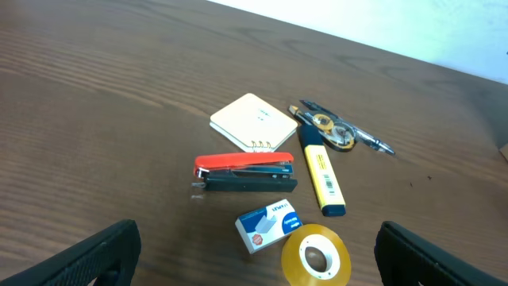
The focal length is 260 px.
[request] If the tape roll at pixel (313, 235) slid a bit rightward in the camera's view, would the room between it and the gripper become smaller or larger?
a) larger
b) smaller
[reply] a) larger
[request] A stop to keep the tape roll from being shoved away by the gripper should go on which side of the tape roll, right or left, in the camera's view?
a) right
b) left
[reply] a) right
